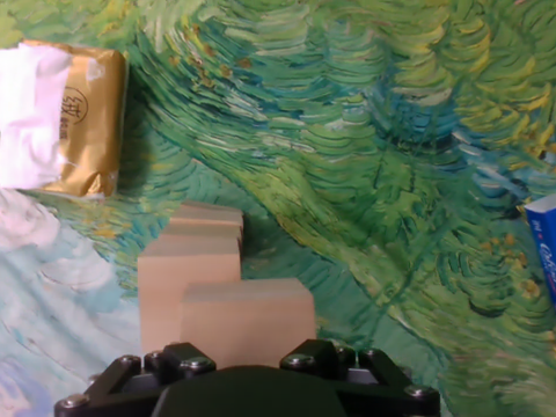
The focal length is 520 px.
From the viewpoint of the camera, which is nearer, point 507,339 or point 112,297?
point 112,297

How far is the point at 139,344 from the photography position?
21.37 inches

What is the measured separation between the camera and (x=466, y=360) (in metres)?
0.58

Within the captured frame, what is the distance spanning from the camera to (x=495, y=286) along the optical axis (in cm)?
57.5

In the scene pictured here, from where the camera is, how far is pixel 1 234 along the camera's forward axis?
20.44 inches

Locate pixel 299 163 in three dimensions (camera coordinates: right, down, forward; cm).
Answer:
(2.2, -4.6, 54.1)

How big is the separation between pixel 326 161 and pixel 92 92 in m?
0.24

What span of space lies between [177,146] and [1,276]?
0.22 meters

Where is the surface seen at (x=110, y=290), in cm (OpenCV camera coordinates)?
(-17.3, 8.4, 53.5)

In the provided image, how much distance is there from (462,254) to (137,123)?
36.7 centimetres

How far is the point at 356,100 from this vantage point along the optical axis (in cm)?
53.9

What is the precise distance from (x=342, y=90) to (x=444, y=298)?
0.806 ft

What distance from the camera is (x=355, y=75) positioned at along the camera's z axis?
0.54 m

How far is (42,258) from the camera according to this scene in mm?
525

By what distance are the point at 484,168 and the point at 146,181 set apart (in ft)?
1.16

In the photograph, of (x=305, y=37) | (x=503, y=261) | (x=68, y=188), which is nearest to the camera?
(x=68, y=188)

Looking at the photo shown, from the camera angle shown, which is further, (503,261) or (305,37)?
(503,261)

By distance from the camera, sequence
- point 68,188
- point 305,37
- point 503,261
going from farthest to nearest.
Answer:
point 503,261
point 305,37
point 68,188

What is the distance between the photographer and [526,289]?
1.898 feet

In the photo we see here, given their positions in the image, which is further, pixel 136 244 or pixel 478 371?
pixel 478 371

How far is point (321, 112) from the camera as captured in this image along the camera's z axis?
54.0 cm

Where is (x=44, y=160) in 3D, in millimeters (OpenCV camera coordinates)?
(-209, -43, 461)

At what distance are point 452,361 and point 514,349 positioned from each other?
0.07 metres
